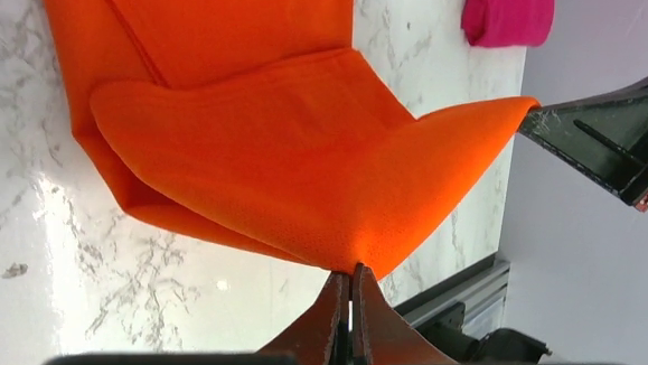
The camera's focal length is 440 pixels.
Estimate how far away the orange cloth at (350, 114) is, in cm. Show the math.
Actual span ≈ 24.7 cm
Edge pixels: (72, 114), (524, 114)
Span in the image = 524 - 72 = 452 px
Distance from the camera = focal length × actual span / span in the image = 440 × 24.7 / 452 = 24.0 cm
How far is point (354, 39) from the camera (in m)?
0.376
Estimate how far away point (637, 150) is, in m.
0.272
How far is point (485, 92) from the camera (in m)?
0.599
